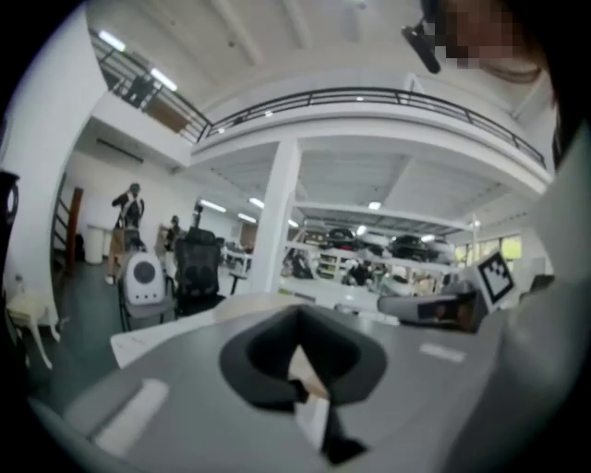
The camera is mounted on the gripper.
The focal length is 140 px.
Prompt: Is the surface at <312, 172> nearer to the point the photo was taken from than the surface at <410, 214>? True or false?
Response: False

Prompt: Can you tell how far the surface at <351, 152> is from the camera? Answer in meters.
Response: Around 1.88 metres

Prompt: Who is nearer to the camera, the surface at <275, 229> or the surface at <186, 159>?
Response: The surface at <275, 229>

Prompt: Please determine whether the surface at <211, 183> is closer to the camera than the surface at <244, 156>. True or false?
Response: False

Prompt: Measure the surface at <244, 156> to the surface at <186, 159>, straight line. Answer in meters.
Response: Around 1.64 metres

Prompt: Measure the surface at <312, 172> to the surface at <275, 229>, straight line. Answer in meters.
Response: Around 1.87 metres

